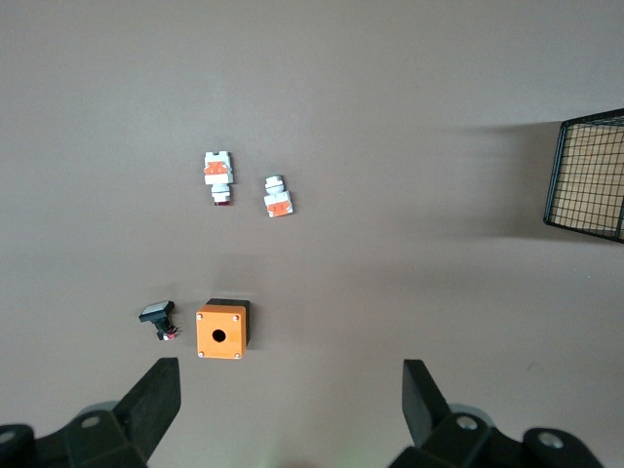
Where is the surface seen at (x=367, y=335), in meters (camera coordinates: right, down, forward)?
(0.089, 0.167, 0.645)

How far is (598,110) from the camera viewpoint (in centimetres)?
55.8

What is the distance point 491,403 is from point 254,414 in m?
0.420

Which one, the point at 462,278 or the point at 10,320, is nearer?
the point at 462,278

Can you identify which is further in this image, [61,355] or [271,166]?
[61,355]

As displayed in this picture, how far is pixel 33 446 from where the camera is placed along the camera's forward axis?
10.0 cm

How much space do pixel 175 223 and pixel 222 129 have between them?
0.572 feet

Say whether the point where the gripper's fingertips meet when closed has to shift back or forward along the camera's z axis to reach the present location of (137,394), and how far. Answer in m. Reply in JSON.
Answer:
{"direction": "back", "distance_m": 0.043}

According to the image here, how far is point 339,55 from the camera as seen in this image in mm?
565

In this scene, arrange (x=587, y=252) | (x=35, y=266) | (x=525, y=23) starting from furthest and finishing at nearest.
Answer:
(x=35, y=266), (x=587, y=252), (x=525, y=23)

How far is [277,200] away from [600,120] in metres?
0.459

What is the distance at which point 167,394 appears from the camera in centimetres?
13.9

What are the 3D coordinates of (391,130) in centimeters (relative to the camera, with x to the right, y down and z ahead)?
(11.8, -16.6, 58.1)

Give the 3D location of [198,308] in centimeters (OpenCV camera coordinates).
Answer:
(-20.2, 12.2, 65.4)

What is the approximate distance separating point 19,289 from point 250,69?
55.7cm

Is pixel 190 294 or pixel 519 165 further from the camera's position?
pixel 190 294

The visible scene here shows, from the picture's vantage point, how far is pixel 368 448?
684 mm

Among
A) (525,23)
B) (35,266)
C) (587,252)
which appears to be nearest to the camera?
(525,23)

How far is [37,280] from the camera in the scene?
659mm

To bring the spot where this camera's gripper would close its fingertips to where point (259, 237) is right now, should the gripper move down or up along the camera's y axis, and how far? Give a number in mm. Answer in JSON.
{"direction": "up", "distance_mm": 63}

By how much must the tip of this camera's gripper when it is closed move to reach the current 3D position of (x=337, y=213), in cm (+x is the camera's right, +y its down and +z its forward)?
(4.7, -10.3, 44.5)

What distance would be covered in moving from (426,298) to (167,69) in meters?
0.553

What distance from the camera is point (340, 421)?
0.677 metres

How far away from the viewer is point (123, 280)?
2.138 ft

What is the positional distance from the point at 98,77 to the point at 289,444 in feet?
2.313

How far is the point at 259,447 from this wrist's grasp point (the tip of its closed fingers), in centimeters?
63.1

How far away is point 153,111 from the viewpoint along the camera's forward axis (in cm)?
59.6
